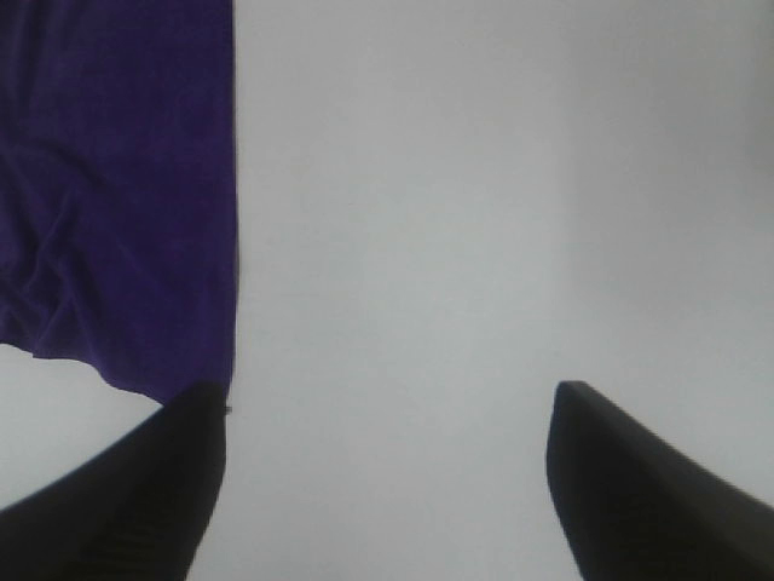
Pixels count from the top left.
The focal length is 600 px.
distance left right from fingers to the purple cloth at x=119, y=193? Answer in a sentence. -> In the left-right direction, the purple cloth is displaced from the claw by 13.6cm left.
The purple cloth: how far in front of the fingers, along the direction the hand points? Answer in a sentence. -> In the pointing direction, the distance still to close between the jaws and the purple cloth is 21.3cm.
